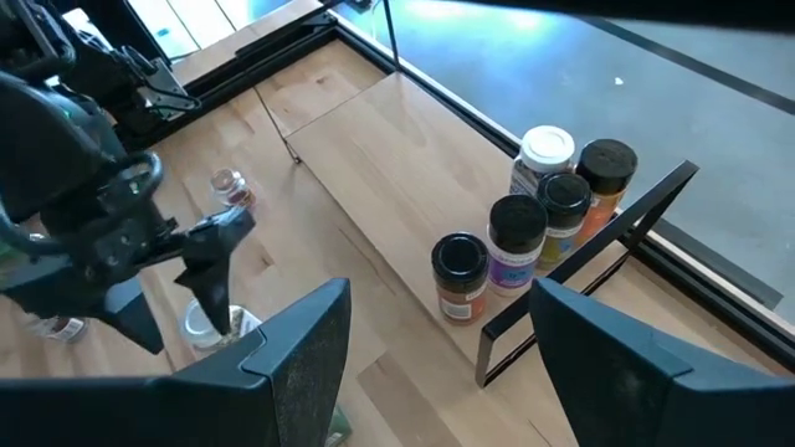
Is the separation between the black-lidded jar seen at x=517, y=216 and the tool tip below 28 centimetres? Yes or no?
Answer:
yes
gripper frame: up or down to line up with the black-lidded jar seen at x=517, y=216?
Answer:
down
